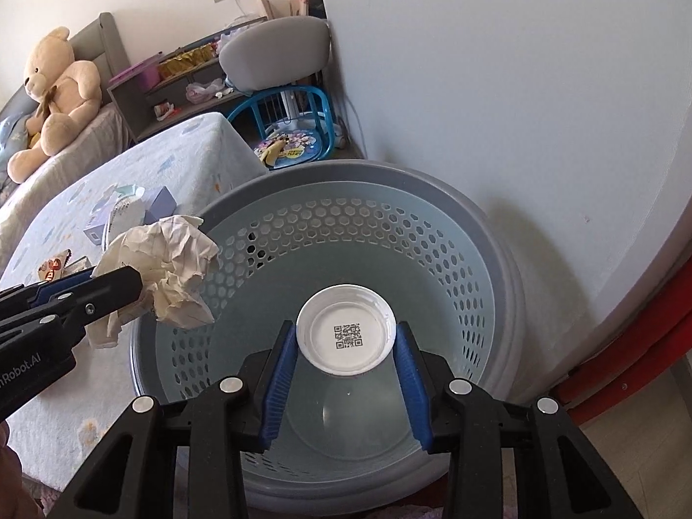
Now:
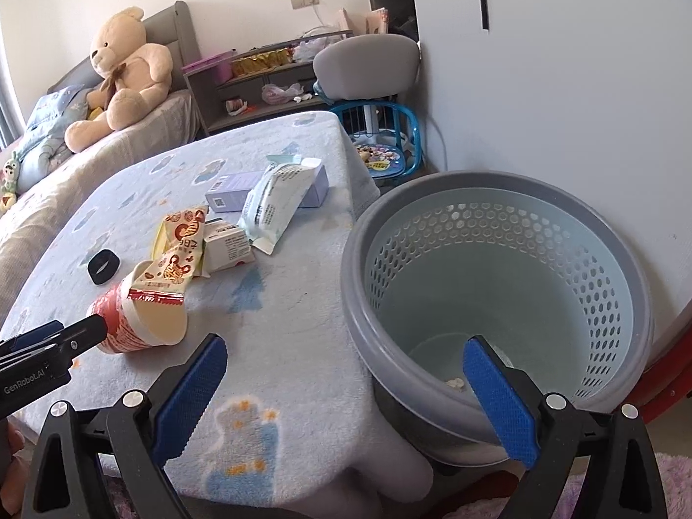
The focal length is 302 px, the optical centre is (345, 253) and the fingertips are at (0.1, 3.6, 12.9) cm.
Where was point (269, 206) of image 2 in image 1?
[111, 242]
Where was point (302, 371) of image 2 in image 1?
[122, 398]
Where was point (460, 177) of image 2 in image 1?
[299, 174]
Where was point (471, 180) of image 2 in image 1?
[312, 175]
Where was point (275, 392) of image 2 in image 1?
[106, 416]
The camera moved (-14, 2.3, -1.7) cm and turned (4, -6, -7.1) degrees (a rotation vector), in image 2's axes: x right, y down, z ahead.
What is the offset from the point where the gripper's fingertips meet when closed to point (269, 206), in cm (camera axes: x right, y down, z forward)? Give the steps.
In image 1: (111, 242)
Lens distortion: too large to triangulate
Depth by eye ≈ 28.6 cm
Right of the camera ≈ -7.5 cm
Down from the camera ≈ -4.5 cm
Offset = (right, down, depth) − fingertips = (-7.5, -4.5, 28.6) − (0.1, 3.6, 12.9) = (-7.6, -8.1, 15.7) cm
Between the fingers? no
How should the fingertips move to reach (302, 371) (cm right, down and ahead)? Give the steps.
In image 1: (122, 398)
Lens distortion: too large to triangulate
Depth by eye ≈ 19.2 cm
Right of the camera ≈ -2.9 cm
Down from the camera ≈ 8.0 cm
Offset = (right, down, depth) − fingertips = (-2.9, 8.0, 19.2) − (0.1, 3.6, 12.9) = (-3.0, 4.4, 6.3) cm
Between the fingers? no
